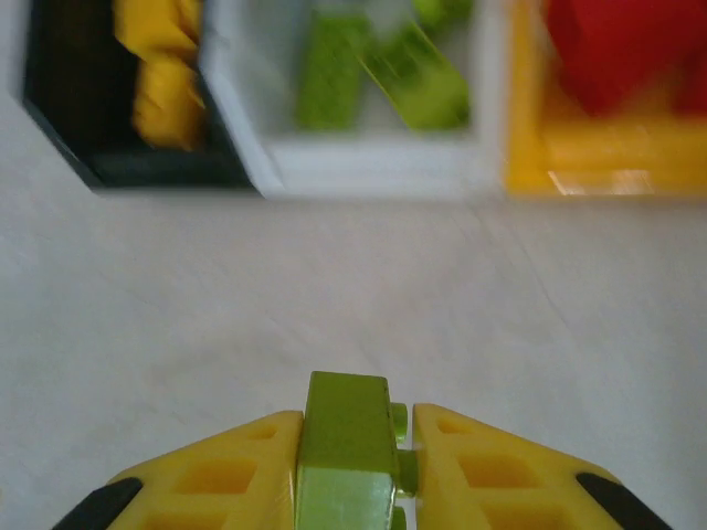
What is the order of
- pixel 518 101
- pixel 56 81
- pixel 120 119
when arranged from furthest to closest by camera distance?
pixel 120 119
pixel 56 81
pixel 518 101

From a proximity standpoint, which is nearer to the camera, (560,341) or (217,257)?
(560,341)

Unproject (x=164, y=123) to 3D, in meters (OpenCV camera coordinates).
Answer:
(-0.108, -0.084, 0.254)

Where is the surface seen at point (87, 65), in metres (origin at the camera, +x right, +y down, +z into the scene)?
(-0.153, -0.118, 0.253)

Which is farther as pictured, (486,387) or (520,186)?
(486,387)

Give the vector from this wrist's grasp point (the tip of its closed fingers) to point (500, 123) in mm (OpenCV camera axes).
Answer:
(56, -89, 71)

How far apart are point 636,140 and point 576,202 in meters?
0.050

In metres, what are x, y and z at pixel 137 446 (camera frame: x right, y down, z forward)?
(-0.141, 0.120, 0.287)

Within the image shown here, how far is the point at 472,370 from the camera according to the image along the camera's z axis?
0.219 meters

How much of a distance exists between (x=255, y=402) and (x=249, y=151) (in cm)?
14.6

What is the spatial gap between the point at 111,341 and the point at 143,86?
0.558ft

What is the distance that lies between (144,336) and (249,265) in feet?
0.305

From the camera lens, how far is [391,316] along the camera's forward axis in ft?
0.768

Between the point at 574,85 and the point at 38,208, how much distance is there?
0.366 metres

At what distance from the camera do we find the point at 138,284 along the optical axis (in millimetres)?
293

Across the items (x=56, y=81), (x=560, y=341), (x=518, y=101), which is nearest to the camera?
(x=518, y=101)

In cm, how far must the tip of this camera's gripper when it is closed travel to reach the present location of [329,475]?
1.9

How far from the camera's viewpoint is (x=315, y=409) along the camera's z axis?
88 mm

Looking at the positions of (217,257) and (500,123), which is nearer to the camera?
(500,123)

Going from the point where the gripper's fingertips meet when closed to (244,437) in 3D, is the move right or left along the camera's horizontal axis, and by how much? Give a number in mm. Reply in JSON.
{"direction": "left", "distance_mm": 20}

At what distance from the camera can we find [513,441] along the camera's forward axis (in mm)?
72

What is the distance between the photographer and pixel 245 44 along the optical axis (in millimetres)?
193

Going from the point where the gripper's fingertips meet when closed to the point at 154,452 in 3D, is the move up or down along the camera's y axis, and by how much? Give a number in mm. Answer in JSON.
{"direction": "down", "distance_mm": 87}

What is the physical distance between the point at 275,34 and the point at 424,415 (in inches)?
8.02

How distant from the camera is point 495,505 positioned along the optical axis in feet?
0.186

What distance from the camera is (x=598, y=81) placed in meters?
0.175

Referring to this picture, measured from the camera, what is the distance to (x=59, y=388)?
31.3 centimetres
